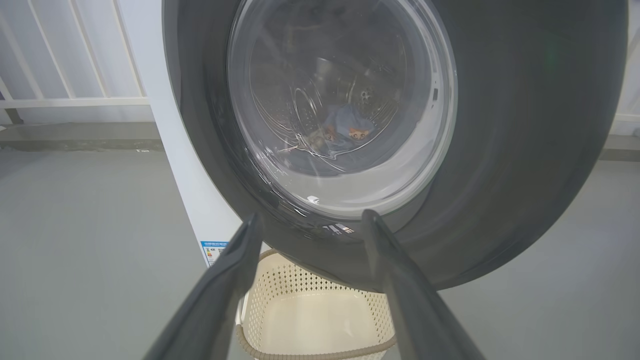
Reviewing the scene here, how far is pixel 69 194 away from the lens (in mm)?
838

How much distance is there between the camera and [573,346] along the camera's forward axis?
0.46 m

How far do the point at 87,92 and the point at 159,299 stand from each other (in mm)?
984

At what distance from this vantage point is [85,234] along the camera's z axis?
2.288 feet

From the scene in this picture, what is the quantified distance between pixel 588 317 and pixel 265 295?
2.381ft

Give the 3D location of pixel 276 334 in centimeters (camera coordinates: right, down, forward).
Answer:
(-9.1, 33.4, 50.4)

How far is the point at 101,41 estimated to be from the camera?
0.89m

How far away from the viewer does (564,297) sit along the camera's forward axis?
0.56 meters

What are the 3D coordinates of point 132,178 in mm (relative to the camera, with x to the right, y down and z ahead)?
(-722, 13, 920)

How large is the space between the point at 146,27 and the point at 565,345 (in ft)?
3.08

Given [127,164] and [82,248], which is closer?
[82,248]

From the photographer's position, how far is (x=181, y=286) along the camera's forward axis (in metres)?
0.58

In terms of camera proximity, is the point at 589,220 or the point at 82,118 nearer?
the point at 589,220

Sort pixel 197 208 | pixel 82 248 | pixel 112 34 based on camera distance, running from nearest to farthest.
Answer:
pixel 197 208 → pixel 82 248 → pixel 112 34

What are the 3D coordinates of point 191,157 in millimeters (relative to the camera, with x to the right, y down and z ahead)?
(-235, -31, 442)

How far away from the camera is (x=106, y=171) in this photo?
953mm

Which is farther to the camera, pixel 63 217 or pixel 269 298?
pixel 63 217

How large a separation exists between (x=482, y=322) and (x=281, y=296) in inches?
17.48

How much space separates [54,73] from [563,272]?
188.4 centimetres

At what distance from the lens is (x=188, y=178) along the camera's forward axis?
0.46 m

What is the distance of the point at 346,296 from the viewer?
57.6 centimetres

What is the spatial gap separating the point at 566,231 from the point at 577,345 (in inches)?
17.27

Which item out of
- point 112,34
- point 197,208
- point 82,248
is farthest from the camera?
point 112,34
